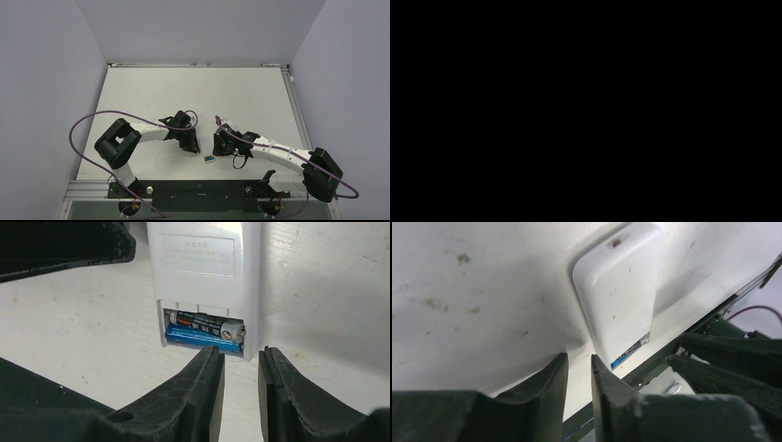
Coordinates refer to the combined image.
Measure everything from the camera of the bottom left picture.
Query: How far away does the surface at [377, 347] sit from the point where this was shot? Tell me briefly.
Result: Approximately 161 millimeters.
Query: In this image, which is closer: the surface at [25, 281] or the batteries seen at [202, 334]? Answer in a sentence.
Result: The batteries seen at [202, 334] are the nearer one.
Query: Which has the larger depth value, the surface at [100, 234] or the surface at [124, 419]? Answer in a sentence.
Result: I'd go with the surface at [100, 234].
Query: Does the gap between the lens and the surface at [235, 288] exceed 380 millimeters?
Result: no
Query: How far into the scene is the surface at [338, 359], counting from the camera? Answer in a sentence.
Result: The surface at [338, 359] sits about 173 millimeters away.
